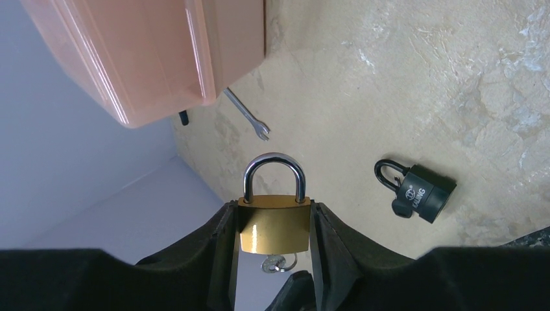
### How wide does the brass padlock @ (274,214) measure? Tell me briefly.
The brass padlock @ (274,214) is approximately 3.7 cm in width.

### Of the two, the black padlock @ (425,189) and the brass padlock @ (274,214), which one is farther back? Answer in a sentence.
In this photo, of the black padlock @ (425,189) and the brass padlock @ (274,214), the more distant one is the black padlock.

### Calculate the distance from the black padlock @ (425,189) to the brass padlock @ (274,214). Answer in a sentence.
A straight line from the black padlock @ (425,189) to the brass padlock @ (274,214) would be 22.8 cm long.

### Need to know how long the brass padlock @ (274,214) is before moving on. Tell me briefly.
Physically, the brass padlock @ (274,214) is about 5.2 cm in length.

